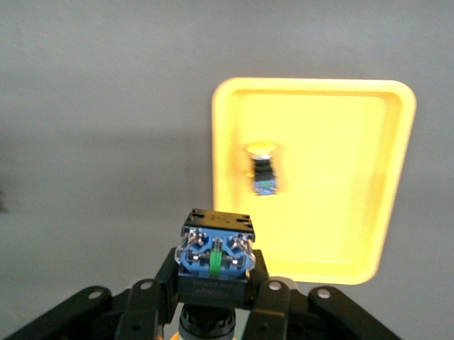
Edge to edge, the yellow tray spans 269 mm.
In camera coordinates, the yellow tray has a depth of 403 mm.
